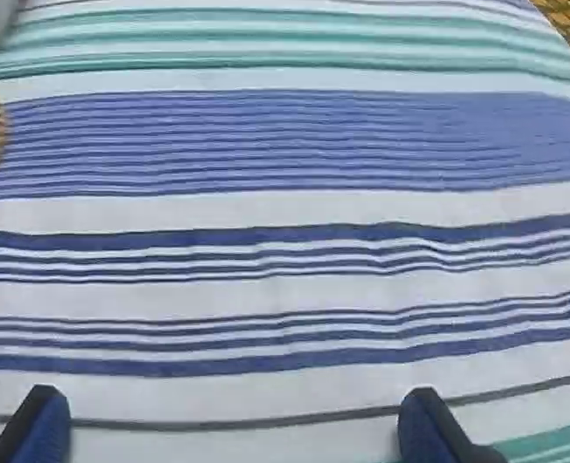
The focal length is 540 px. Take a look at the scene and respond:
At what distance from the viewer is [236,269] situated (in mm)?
149

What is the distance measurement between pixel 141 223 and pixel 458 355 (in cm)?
9.9

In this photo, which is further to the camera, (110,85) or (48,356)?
(110,85)

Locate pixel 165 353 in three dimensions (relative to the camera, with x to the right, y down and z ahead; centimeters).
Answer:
(-3.0, 3.1, 13.2)

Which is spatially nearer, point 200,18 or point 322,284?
point 322,284

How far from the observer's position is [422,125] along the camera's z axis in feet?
0.652

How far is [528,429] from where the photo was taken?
127 millimetres

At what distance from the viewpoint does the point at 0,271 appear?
14.0 cm

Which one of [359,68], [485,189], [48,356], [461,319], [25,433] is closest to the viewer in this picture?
[25,433]

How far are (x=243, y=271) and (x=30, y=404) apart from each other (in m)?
0.069

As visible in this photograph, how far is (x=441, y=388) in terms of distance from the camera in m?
0.133

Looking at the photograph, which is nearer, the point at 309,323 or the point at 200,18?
the point at 309,323

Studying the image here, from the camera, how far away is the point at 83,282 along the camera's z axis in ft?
0.463

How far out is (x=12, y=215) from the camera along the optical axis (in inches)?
6.02

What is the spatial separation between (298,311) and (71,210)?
7.6cm

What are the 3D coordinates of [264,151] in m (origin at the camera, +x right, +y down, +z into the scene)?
(-0.007, -0.027, 0.180)

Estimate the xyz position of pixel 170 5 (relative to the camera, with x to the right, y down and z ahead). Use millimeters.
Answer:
(-53, -109, 237)

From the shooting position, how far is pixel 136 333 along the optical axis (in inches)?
5.26

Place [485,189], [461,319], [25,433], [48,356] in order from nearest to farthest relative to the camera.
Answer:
[25,433] → [48,356] → [461,319] → [485,189]

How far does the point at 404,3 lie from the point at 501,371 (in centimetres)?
20.2

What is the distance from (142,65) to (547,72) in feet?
0.632

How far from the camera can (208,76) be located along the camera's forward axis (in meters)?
0.205

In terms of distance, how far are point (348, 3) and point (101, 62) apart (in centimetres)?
12.8
